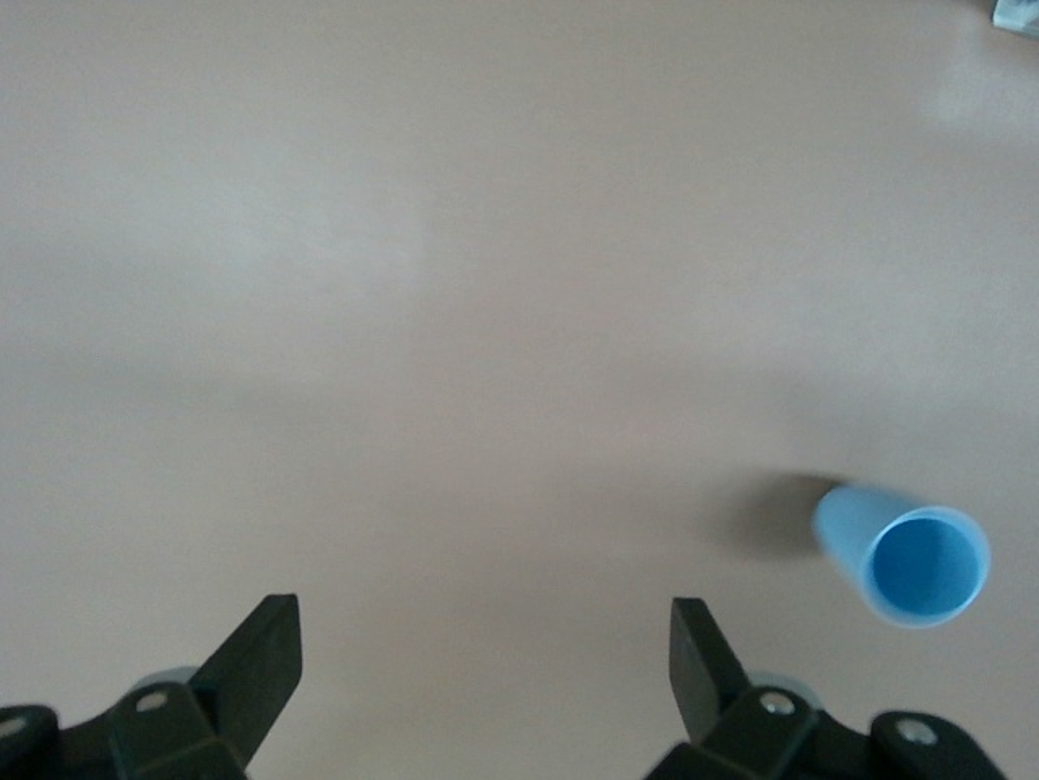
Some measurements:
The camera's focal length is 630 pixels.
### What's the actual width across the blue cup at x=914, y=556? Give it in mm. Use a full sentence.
The blue cup at x=914, y=556 is roughly 78 mm across.

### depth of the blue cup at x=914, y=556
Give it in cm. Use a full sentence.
The blue cup at x=914, y=556 has a depth from the camera of 44.3 cm.

